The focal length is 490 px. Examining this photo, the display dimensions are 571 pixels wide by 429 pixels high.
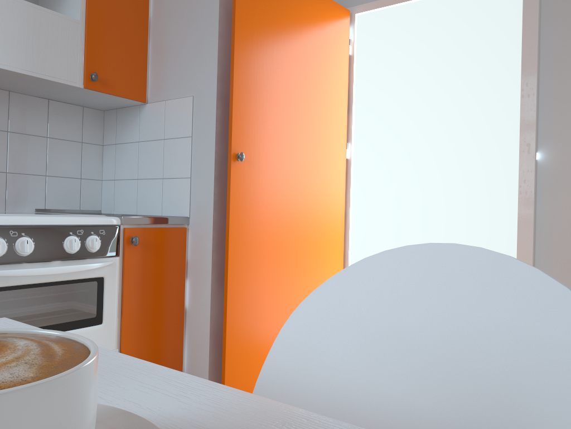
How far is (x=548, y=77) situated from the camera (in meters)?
2.21

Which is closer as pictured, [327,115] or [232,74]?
[232,74]

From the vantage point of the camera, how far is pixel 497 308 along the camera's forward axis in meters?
0.38

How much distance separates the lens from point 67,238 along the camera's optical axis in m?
1.75

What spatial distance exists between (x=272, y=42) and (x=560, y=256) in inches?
62.8

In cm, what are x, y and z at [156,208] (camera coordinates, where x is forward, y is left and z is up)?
(237, 55, 0)

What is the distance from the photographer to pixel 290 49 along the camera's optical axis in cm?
237

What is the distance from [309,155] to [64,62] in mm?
1191

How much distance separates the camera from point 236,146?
211 cm

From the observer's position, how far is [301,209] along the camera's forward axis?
8.03 feet

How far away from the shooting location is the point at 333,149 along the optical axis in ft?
8.69

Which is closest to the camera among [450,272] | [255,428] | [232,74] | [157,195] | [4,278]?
[255,428]

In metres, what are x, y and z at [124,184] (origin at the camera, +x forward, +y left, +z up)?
(2.53, 0.75, 0.13)

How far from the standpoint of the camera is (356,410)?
469 mm

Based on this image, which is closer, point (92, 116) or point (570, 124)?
point (570, 124)

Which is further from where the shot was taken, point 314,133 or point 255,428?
point 314,133

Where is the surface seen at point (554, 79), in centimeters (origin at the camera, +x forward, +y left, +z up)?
(219, -126, 58)

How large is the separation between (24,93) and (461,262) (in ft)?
7.68

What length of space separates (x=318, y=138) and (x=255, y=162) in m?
0.50

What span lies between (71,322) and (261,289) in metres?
0.82

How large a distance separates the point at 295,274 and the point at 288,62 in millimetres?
1020

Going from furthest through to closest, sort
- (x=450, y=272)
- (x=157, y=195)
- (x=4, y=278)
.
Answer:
(x=157, y=195) → (x=4, y=278) → (x=450, y=272)

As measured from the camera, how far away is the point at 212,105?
7.15 feet
